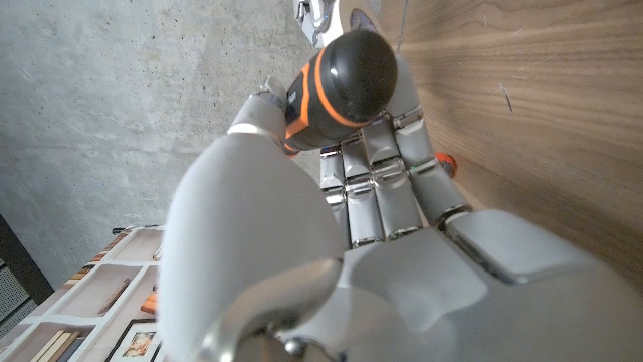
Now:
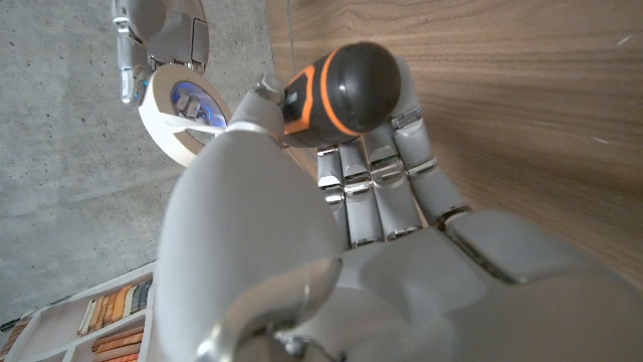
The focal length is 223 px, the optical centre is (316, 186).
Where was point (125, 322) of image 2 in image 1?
hidden
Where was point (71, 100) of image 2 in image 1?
[201, 70]
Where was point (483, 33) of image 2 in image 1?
out of view
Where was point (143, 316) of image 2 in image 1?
hidden
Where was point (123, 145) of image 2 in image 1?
[225, 116]
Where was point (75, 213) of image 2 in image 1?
[179, 162]
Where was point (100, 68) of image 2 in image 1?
[227, 49]
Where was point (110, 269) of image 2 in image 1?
hidden
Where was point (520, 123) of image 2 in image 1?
out of view
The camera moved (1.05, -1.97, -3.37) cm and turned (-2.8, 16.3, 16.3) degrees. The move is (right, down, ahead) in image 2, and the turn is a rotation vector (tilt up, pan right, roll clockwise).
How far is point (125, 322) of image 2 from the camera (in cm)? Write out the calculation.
Same point in image 1: hidden, so can't triangulate
Depth ≈ 59.4 cm
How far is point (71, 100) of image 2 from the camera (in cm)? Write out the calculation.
Same point in image 1: (201, 70)
Lens distortion: small, but non-square pixels can throw off triangulation
Depth ≈ 63.1 cm
